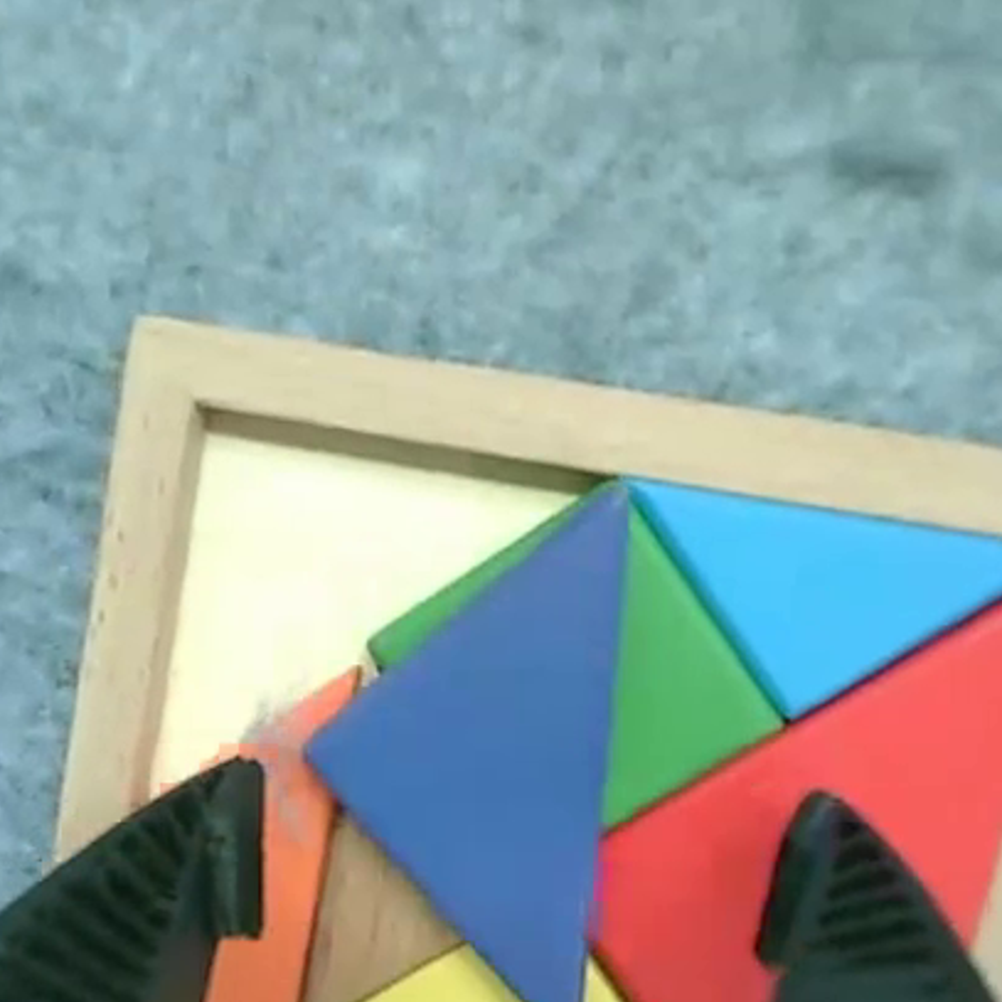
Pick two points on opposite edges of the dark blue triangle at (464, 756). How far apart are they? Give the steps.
Actual span ≈ 3.3 cm
Edges: (311, 740), (605, 771)
Apparent span = √((605 − 311)² + (771 − 740)²) = 296 px
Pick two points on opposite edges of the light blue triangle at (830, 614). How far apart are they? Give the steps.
Actual span ≈ 2.2 cm
Edges: (816, 705), (846, 513)
Apparent span = √((846 − 816)² + (705 − 513)²) = 194 px
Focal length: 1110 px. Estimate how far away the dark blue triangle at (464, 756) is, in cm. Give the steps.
Depth = focal length × actual span / apparent span = 1110 × 3.3 / 296 = 12.4 cm
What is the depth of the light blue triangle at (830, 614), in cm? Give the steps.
Depth = focal length × actual span / apparent span = 1110 × 2.2 / 194 = 12.6 cm
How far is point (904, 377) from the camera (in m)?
0.130
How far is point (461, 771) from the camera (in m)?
0.125
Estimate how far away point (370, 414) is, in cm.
13.1
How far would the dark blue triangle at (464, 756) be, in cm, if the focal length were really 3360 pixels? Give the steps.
Depth = focal length × actual span / apparent span = 3360 × 3.3 / 296 = 37.5 cm
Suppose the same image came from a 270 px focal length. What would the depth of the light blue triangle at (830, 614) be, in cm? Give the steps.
Depth = focal length × actual span / apparent span = 270 × 2.2 / 194 = 3.1 cm
